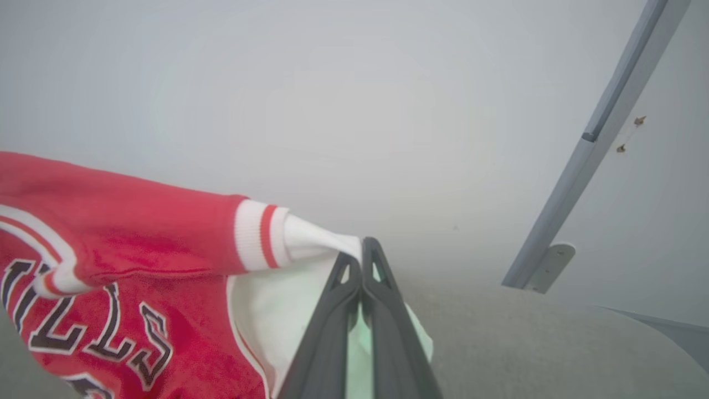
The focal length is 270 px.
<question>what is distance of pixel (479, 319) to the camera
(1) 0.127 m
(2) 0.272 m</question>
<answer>(2)</answer>
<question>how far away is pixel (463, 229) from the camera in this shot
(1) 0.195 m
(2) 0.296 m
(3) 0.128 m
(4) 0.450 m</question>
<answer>(4)</answer>
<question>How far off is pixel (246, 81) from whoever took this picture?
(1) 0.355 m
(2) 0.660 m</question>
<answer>(1)</answer>
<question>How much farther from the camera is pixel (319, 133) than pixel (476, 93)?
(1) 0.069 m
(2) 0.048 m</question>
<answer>(1)</answer>
